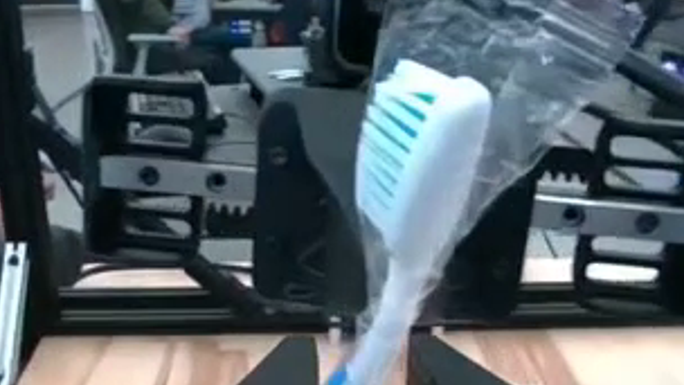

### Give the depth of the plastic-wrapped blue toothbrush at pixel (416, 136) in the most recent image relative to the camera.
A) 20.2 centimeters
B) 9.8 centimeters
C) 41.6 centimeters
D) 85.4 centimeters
B) 9.8 centimeters

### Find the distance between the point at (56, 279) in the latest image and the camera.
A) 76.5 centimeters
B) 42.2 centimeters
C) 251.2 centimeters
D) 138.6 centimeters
A) 76.5 centimeters

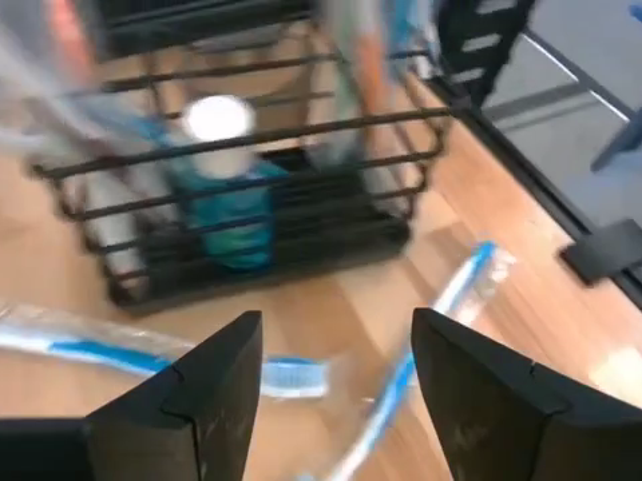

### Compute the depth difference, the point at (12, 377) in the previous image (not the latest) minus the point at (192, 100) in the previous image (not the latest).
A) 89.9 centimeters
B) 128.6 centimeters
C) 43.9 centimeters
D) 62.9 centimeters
C) 43.9 centimeters

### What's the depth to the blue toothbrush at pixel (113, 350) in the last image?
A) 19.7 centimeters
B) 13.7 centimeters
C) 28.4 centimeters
A) 19.7 centimeters

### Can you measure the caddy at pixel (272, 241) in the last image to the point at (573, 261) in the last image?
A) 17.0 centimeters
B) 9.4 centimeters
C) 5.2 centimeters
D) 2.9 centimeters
A) 17.0 centimeters

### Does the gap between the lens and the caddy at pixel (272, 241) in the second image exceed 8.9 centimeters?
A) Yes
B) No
A) Yes

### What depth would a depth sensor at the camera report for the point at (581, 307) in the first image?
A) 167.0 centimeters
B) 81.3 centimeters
B) 81.3 centimeters

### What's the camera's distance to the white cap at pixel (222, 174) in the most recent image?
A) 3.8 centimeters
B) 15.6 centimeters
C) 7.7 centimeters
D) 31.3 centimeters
B) 15.6 centimeters

